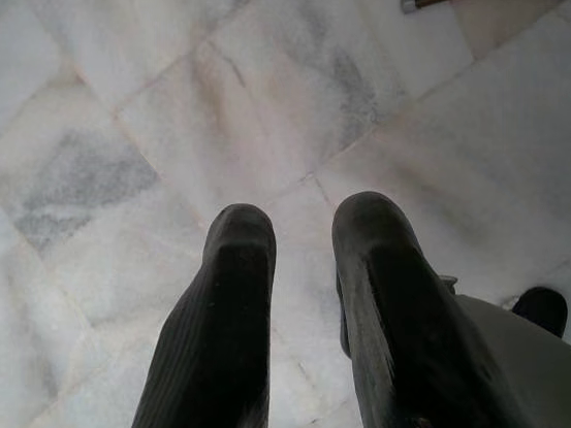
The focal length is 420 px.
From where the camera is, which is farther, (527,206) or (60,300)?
(60,300)

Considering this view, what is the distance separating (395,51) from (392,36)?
0.91 inches

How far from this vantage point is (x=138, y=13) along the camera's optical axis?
2.237 feet

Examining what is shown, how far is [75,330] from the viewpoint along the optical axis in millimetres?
724

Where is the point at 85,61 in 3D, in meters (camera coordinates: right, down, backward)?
(-0.335, -0.255, -0.692)

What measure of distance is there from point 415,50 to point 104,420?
791 millimetres

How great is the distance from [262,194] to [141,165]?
0.207m

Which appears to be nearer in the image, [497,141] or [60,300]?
[497,141]

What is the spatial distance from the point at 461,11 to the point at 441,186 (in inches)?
10.50

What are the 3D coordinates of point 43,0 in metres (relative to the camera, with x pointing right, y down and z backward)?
(-0.409, -0.362, -0.697)

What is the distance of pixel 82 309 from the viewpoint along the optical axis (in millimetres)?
722

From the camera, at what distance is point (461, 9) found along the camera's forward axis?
0.641m

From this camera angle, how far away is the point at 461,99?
25.43 inches

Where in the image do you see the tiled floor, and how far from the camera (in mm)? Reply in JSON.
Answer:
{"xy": [97, 110], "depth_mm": 694}

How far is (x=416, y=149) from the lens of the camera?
65.5 centimetres

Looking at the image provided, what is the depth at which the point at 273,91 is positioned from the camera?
26.29 inches

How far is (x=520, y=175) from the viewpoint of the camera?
0.641 metres
